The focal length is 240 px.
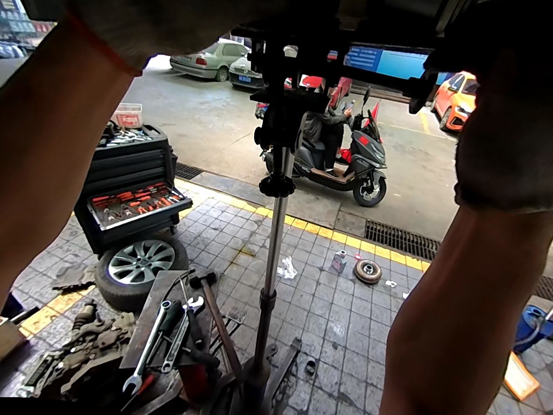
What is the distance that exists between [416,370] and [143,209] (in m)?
1.748

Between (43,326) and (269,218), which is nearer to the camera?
(43,326)

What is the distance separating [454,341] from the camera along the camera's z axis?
0.706 ft

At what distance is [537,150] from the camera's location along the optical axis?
133 millimetres

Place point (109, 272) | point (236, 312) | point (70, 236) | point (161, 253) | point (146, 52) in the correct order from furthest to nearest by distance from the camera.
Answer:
1. point (70, 236)
2. point (161, 253)
3. point (109, 272)
4. point (236, 312)
5. point (146, 52)

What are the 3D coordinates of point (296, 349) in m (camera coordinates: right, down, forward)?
(0.128, 0.887, 1.488)

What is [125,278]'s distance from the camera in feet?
5.475

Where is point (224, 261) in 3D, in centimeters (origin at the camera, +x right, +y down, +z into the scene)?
(-47.1, 48.7, 215.4)

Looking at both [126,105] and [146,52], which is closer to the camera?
[146,52]

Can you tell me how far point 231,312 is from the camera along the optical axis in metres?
1.422

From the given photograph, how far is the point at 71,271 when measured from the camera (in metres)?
1.848

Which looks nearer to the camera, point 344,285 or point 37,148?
point 37,148

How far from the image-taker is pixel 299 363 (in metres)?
1.510

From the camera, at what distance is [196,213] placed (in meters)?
2.640

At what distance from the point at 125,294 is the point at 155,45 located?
1.805m

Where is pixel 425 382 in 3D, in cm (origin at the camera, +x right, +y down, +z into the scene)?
(14.4, 16.8, 23.0)

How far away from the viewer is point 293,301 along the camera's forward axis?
74.39 inches

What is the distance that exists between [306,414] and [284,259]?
3.657ft

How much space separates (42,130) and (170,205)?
1.596m

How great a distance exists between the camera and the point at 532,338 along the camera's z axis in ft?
5.159

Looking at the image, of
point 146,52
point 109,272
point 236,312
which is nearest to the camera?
point 146,52

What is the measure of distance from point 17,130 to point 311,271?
2.137 meters

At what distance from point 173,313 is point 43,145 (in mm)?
757
